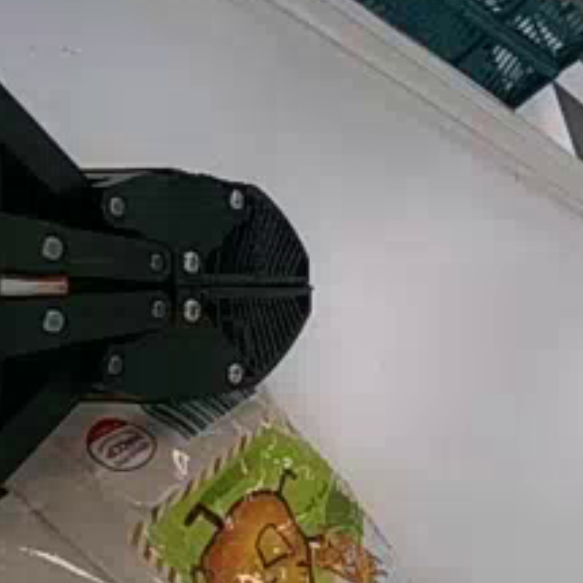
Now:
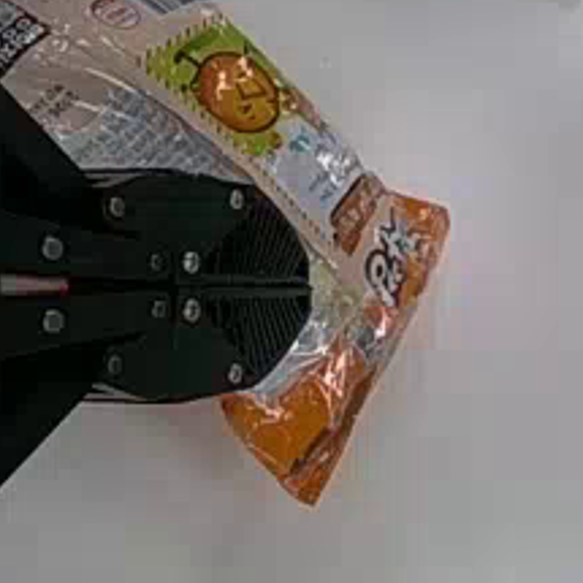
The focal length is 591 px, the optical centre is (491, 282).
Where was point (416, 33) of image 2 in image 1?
[412, 343]
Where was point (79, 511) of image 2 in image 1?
out of view
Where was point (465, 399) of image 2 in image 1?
out of view
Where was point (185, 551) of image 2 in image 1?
out of view
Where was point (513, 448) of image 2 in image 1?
out of view
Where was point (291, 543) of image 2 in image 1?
out of view
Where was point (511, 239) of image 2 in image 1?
out of view
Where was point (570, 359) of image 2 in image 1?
out of view
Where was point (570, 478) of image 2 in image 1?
out of view
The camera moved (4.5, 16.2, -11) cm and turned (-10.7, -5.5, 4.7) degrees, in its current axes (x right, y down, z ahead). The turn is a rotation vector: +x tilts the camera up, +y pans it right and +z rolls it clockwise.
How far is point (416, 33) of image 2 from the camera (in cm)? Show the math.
Same point in image 1: (412, 343)
Lens distortion: small
Corrected for the turn = (412, 343) rotated by (10.7, 5.5, -4.7) degrees = (470, 236)
Disparity in y = 236 - 33 = 203 px
Pixels from centre = 236 - 282 = -46 px
Depth = (focal length · move down - pixels from centre · move ahead) / disparity = (591 · 16.2 - (-46) · (-11)) / 203 = (9574.2 - 506) / 203 = 9068.2 / 203 = 44.7 cm
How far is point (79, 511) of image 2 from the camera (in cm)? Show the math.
Same point in image 1: out of view, so can't triangulate
Depth ≈ 20.0 cm
